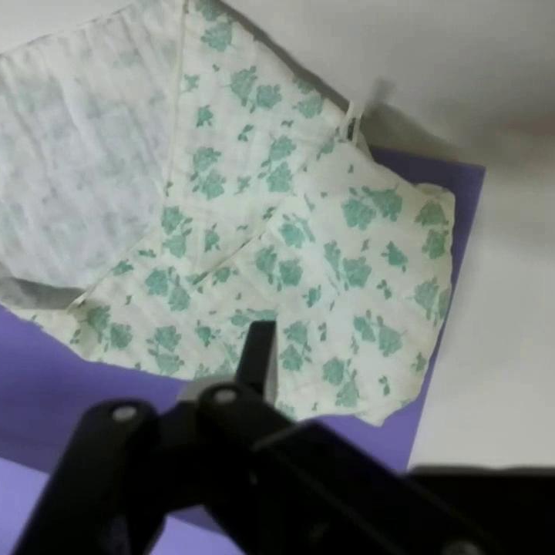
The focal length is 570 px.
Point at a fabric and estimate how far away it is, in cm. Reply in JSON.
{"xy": [166, 209], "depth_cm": 29.1}
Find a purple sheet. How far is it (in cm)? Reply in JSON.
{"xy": [43, 384], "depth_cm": 33.1}
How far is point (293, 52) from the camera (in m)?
0.274
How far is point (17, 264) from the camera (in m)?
0.303
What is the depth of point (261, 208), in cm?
28.5
